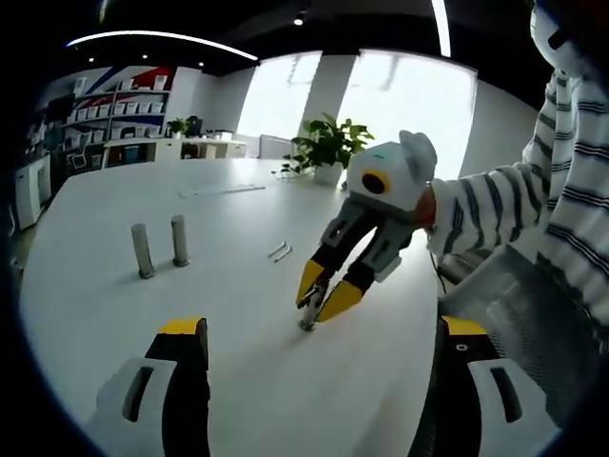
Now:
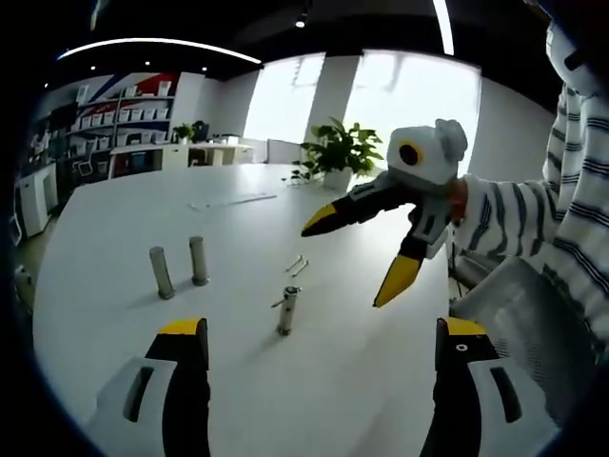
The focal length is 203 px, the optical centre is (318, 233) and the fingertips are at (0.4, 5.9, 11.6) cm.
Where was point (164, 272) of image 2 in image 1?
[145, 253]
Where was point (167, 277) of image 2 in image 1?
[148, 257]
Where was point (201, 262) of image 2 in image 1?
[182, 243]
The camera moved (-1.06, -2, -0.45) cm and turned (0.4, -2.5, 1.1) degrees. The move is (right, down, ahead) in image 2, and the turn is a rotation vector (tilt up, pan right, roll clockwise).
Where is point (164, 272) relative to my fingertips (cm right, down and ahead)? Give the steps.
Same point in image 1: (145, 253)
Lens distortion: too large to triangulate
Estimated depth ≈ 18.3 cm
Right of the camera ≈ -18.0 cm
Down from the camera ≈ 4.6 cm
Offset = (right, down, depth) − fingertips = (-18.0, 4.6, 18.3) − (0.4, 5.9, 11.6) = (-18.4, -1.3, 6.7) cm
Between the fingers? no
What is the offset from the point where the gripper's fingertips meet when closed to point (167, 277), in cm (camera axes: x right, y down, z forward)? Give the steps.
Same point in image 1: (148, 257)
Lens distortion: too large to triangulate
Estimated depth ≈ 18.9 cm
Right of the camera ≈ -18.0 cm
Down from the camera ≈ 5.3 cm
Offset = (right, down, depth) − fingertips = (-18.0, 5.3, 18.9) − (0.4, 5.9, 11.6) = (-18.4, -0.6, 7.3) cm
Between the fingers? no
